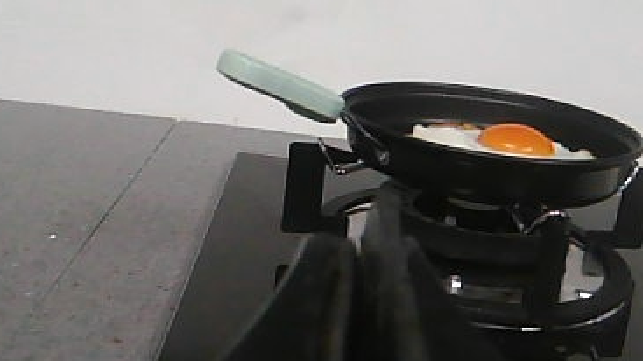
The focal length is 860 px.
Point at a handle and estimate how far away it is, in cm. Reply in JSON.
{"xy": [317, 104], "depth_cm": 39.1}
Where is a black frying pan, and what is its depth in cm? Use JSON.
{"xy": [442, 100], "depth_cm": 52.8}
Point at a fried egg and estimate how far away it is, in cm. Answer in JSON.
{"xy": [503, 139], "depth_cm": 46.1}
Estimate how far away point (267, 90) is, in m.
0.375
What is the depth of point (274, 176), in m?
0.603
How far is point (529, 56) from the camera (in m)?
0.738
